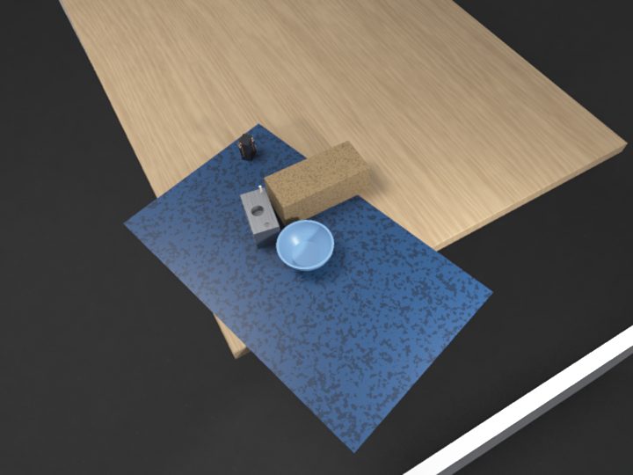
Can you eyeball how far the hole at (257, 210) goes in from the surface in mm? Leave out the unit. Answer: 17
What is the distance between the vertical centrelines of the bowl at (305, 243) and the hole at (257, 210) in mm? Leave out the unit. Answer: 112
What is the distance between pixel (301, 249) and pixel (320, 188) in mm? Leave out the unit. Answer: 119
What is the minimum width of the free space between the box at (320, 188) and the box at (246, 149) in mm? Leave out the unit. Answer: 107
